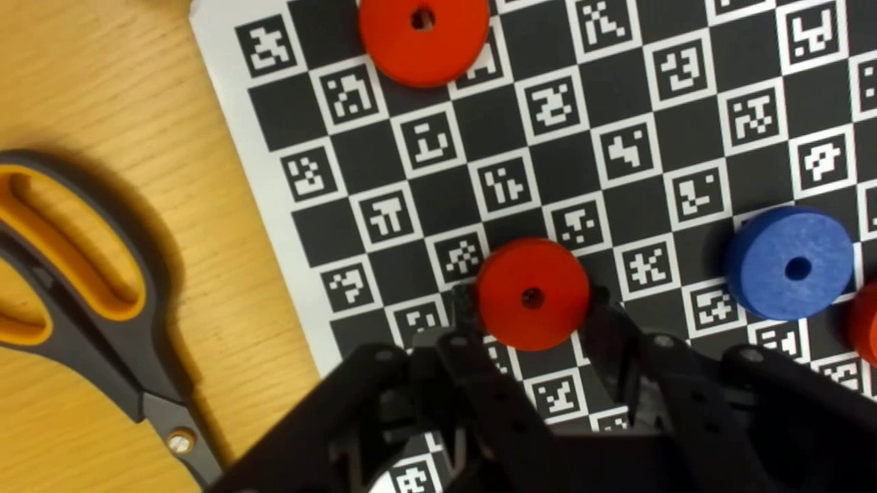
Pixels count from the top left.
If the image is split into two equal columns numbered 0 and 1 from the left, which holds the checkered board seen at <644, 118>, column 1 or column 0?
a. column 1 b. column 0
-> a.
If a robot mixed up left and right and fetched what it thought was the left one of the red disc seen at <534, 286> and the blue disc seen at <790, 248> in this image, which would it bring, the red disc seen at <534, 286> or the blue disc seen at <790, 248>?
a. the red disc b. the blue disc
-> b.
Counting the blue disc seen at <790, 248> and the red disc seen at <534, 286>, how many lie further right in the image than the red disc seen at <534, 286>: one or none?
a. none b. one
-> b.
